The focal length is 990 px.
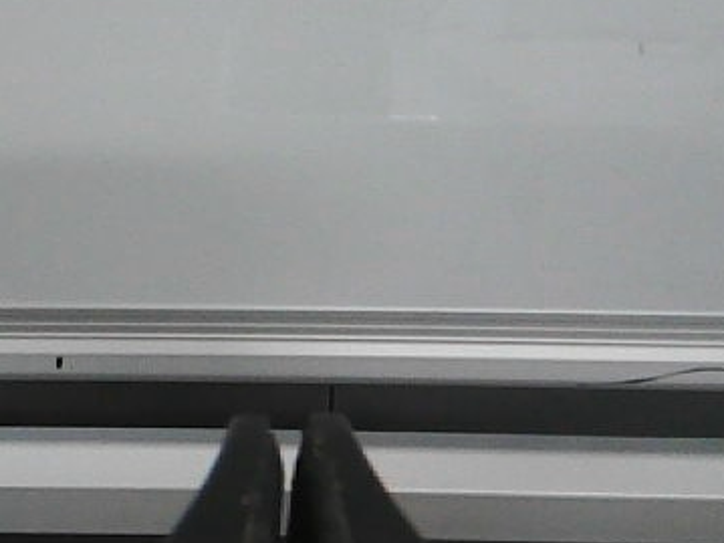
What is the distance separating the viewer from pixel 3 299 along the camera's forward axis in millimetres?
230

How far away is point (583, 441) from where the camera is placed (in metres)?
0.272

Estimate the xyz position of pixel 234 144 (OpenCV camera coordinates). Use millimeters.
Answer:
(-26, -26, 202)

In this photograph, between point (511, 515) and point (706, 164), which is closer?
point (706, 164)

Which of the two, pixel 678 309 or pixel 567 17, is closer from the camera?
pixel 567 17

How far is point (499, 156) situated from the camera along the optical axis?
0.205m

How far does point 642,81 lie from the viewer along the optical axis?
0.639 ft

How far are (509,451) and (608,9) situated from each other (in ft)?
0.424

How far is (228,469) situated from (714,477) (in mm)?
207

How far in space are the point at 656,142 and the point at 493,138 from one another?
32 mm

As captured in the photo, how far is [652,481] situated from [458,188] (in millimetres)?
108

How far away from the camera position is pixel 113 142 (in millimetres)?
205

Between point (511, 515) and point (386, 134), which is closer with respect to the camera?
point (386, 134)

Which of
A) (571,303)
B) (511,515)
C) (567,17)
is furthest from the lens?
(511,515)

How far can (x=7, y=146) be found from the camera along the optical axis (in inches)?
8.05

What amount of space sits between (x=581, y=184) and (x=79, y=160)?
0.346 ft

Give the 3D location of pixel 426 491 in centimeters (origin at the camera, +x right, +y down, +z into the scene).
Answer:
(1.6, 5.5, 25.8)

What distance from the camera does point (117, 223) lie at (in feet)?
0.702

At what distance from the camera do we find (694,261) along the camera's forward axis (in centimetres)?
22.3

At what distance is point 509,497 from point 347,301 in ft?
0.257

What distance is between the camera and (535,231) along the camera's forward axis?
0.712ft

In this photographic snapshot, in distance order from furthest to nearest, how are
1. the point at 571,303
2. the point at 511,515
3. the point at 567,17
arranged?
the point at 511,515 → the point at 571,303 → the point at 567,17

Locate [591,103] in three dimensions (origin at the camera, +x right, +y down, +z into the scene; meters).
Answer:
(0.045, -0.033, 0.197)
